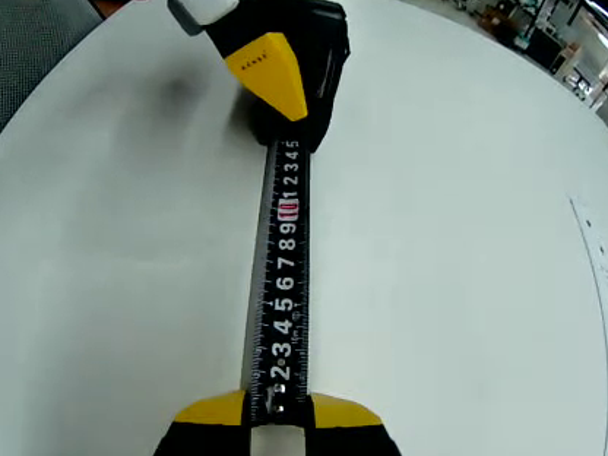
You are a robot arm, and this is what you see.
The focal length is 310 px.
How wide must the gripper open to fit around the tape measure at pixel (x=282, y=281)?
Around 23 millimeters
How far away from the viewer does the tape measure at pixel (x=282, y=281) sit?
Around 134 millimeters
